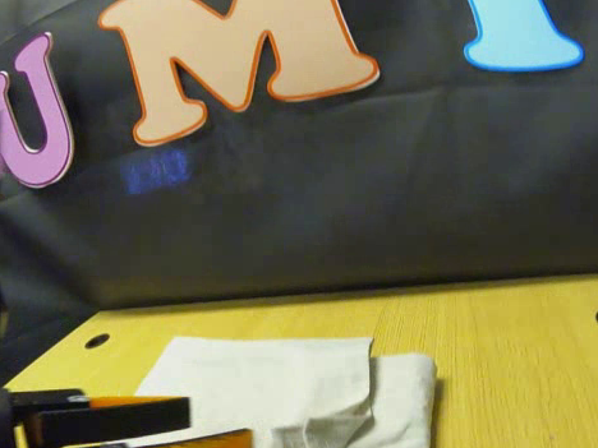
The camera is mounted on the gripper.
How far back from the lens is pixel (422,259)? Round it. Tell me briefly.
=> The depth of pixel (422,259) is 27 cm.
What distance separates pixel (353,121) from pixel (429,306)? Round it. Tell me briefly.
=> Going straight from pixel (353,121) to pixel (429,306) covers 14 cm.
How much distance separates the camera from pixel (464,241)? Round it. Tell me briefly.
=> Seen from the camera, pixel (464,241) lies at a depth of 26 cm.
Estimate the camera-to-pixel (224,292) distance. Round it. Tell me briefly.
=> Pixel (224,292) is at a depth of 34 cm.
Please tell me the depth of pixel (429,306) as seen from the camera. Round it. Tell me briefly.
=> Pixel (429,306) sits 25 cm from the camera.
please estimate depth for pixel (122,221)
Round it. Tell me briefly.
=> Relative to the camera, pixel (122,221) sits at a depth of 33 cm.
